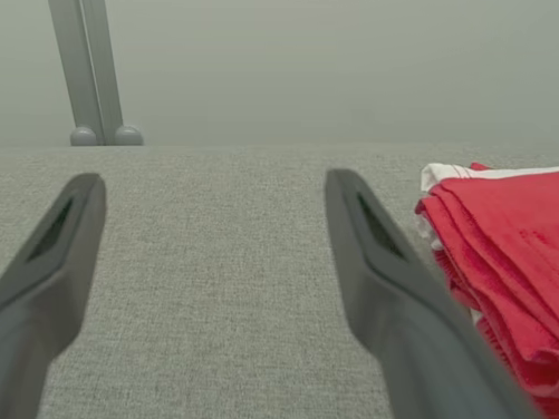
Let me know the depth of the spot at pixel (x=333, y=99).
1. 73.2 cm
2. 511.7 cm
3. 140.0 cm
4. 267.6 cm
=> 1
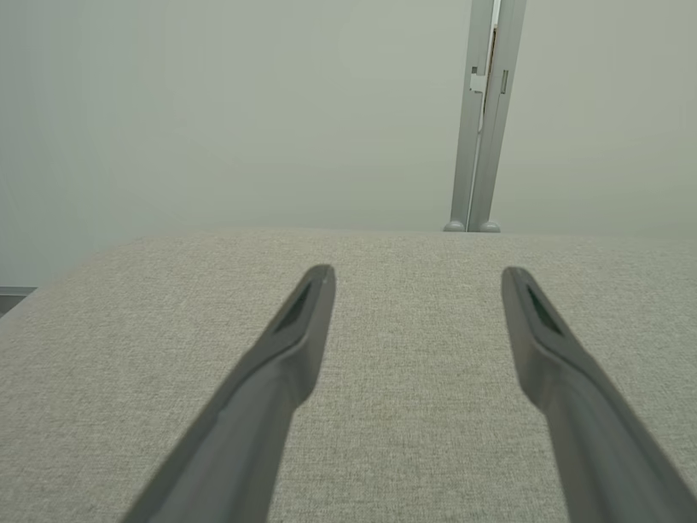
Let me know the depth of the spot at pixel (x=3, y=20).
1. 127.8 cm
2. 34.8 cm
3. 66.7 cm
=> 3
